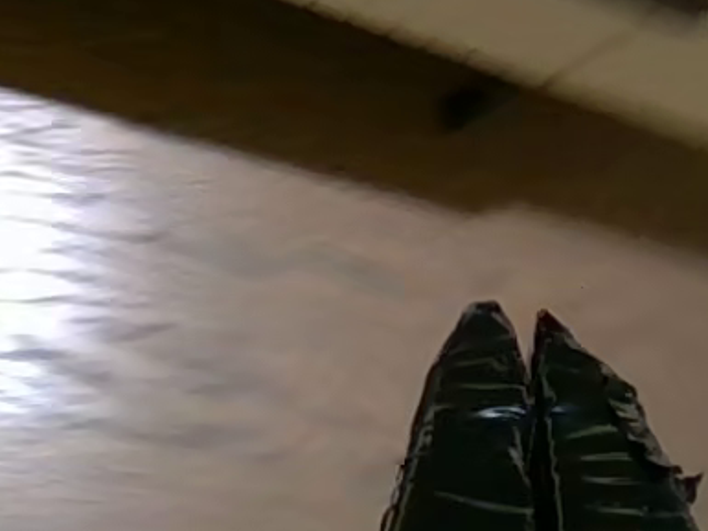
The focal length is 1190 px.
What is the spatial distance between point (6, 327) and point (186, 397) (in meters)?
0.103

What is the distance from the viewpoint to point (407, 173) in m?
0.732

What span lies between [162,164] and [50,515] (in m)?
0.205

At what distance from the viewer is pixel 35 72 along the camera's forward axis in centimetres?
67.6

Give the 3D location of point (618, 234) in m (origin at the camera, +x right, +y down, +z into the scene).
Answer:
(0.171, -0.020, 0.769)

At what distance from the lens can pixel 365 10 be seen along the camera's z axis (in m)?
0.593

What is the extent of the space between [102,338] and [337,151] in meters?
0.179

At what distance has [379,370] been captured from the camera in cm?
70.4

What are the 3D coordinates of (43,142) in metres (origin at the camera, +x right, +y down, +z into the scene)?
(-0.169, -0.066, 0.670)

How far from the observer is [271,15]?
28.37 inches

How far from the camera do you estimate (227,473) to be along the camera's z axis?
66.3 centimetres

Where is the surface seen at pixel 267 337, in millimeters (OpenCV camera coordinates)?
(-49, 42, 686)

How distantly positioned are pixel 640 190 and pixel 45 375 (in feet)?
1.296

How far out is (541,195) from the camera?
757 millimetres

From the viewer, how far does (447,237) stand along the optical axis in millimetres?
732

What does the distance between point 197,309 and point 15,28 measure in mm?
180

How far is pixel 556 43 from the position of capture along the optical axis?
0.584 metres

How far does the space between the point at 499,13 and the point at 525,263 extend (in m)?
0.219
